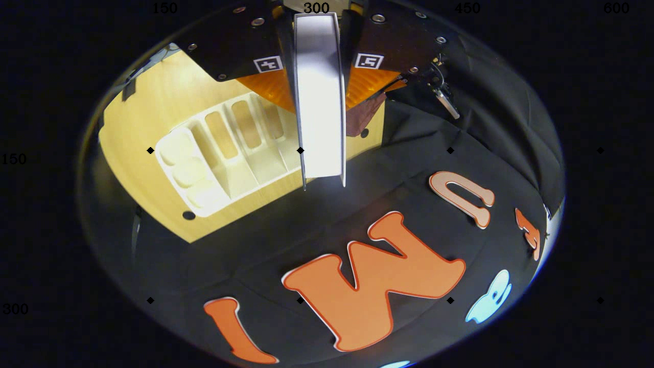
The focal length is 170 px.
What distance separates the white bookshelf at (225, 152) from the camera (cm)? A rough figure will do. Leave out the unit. 43
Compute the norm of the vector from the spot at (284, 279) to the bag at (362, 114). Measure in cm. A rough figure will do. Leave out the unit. 61
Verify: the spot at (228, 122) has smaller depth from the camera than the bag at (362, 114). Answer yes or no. Yes
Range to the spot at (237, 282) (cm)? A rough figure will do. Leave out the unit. 31
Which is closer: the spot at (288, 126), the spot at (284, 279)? spot at (284, 279)
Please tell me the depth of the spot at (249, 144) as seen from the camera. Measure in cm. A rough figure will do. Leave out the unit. 46
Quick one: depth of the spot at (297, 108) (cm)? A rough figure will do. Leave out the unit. 11
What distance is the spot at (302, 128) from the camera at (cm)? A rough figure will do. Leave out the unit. 12
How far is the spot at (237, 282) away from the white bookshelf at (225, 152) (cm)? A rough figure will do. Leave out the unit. 43
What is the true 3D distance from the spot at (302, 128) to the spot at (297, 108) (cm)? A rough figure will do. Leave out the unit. 2
